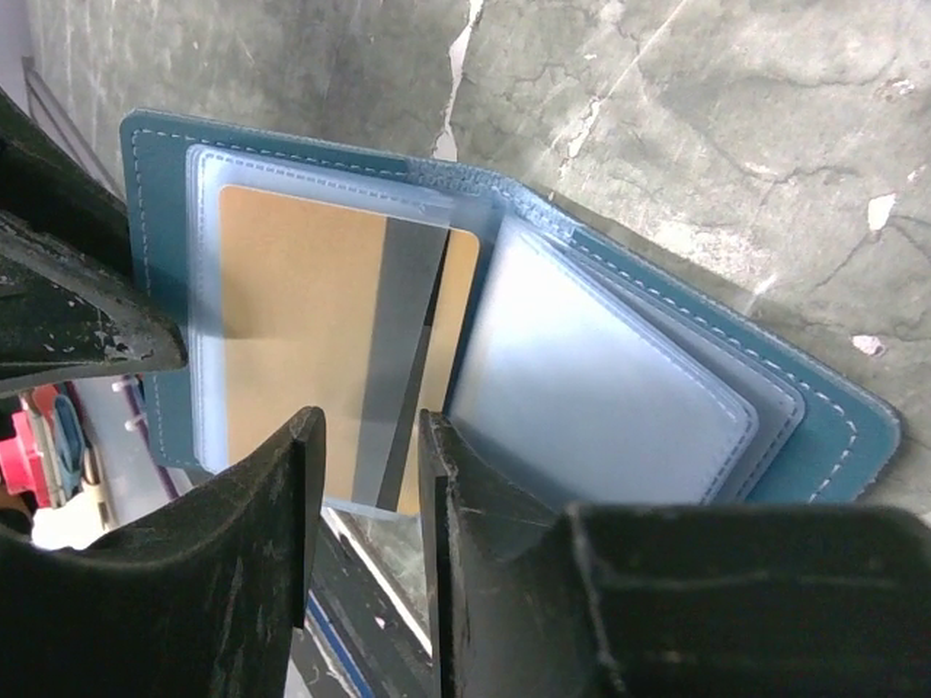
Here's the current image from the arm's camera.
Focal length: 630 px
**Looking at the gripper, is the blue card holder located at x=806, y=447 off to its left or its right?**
Hmm, right.

